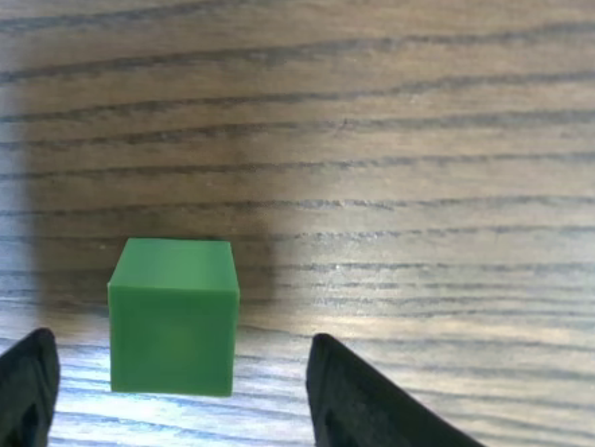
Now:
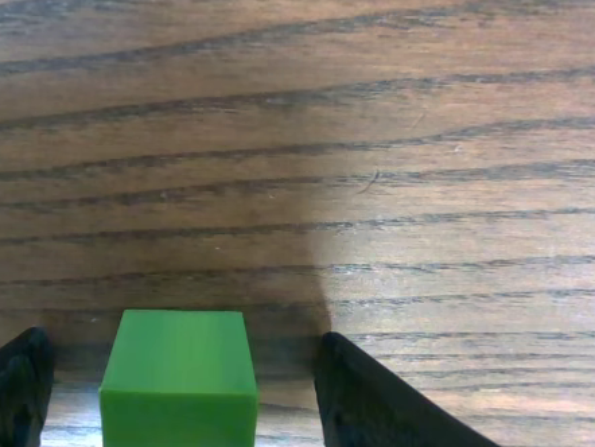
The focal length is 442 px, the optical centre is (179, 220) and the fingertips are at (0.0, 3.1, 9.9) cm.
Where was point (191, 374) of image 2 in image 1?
[185, 277]
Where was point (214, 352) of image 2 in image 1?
[204, 264]
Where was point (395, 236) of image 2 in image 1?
[360, 176]
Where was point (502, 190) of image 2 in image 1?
[451, 137]
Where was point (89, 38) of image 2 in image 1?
out of view
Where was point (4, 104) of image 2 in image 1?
[31, 55]
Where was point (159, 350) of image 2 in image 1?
[158, 262]
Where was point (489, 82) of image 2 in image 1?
[438, 43]
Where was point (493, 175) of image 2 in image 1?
[443, 124]
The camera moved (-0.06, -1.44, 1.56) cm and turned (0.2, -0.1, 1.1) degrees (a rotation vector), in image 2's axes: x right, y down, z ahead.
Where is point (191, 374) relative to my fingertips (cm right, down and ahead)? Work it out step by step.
Match in image 1: (185, 277)
Lens distortion: small
Corrected for the turn = (185, 277) rotated by (-0.2, 0.1, -1.1) degrees = (187, 278)
Parallax in y = 278 - 374 = -96 px
Pixels from centre = 278 - 220 = 58 px
Depth = (focal length · move down - pixels from centre · move ahead) / parallax = (442 · (-1.44) - 58 · 1.56) / (-96) = (-636.48 - 90.48) / (-96) = -726.96 / (-96) = 7.6 cm
Right of the camera = (x - centre x) · depth / focal length = (191 - 179) · 7.6 / 442 = 0.2 cm
Down from the camera = (y - centre y) · depth / focal length = (374 - 220) · 7.6 / 442 = 2.6 cm
Offset = (right, down, depth) - fingertips = (0.2, 2.6, 7.6) - (0.0, 3.1, 9.9) = (0.2, -0.5, -2.3) cm
Between the fingers? maybe
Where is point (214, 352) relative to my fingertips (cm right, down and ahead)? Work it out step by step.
Match in image 1: (204, 264)
Lens distortion: small
Corrected for the turn = (204, 264) rotated by (-0.2, 0.1, -1.1) degrees = (206, 265)
Parallax in y = 265 - 352 = -87 px
Pixels from centre = 265 - 220 = 45 px
Depth = (focal length · move down - pixels from centre · move ahead) / parallax = (442 · (-1.44) - 45 · 1.56) / (-87) = (-636.48 - 70.2) / (-87) = -706.68 / (-87) = 8.1 cm
Right of the camera = (x - centre x) · depth / focal length = (214 - 179) · 8.1 / 442 = 0.6 cm
Down from the camera = (y - centre y) · depth / focal length = (352 - 220) · 8.1 / 442 = 2.4 cm
Offset = (right, down, depth) - fingertips = (0.6, 2.4, 8.1) - (0.0, 3.1, 9.9) = (0.6, -0.7, -1.8) cm
Between the fingers? maybe
